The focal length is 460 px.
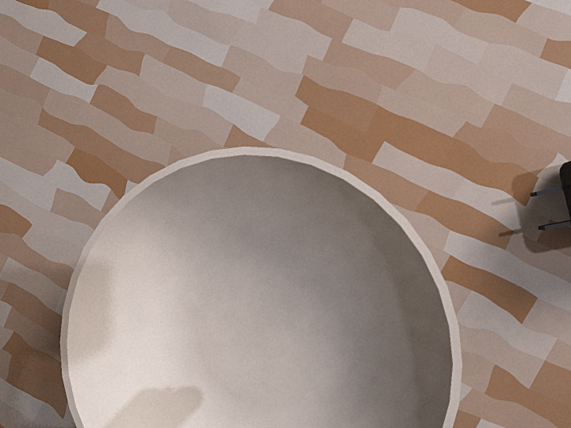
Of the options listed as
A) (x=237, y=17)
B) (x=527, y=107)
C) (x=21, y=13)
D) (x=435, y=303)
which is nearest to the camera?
(x=435, y=303)

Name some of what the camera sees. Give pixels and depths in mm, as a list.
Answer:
- bowl [258, 304]: 197 mm

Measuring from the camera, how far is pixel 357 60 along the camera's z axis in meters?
0.196

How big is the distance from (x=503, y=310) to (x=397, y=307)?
0.045 meters

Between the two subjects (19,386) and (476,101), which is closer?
(476,101)

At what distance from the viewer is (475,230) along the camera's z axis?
185mm

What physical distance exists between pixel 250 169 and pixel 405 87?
75 mm

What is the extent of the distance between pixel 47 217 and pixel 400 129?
0.171 meters

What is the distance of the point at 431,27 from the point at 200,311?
15.6cm

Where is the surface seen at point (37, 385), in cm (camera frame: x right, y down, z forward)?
(-12.0, 8.3, 22.1)

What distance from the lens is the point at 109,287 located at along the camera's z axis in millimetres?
189

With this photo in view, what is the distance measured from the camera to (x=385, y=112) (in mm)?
193

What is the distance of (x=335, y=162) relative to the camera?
0.644 ft

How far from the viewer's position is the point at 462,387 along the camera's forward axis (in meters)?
0.185

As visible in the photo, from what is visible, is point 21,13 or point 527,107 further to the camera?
point 21,13

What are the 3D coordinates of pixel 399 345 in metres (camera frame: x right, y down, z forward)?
(0.044, 0.051, 0.176)

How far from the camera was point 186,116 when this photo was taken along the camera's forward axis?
21.0 cm

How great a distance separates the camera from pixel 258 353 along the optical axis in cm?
19.7
